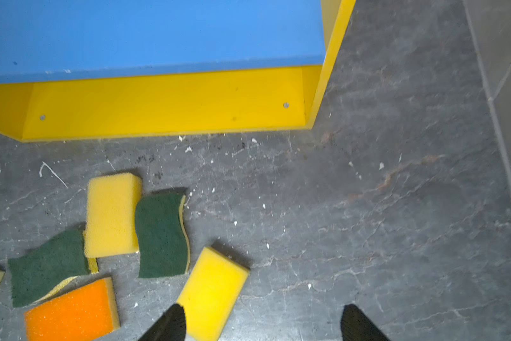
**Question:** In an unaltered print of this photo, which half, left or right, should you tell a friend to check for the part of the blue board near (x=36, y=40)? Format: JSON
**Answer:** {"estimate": "left"}

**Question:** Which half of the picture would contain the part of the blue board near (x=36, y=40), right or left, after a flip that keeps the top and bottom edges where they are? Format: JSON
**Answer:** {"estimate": "right"}

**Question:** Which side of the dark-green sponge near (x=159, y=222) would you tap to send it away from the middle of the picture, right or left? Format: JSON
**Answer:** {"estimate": "right"}

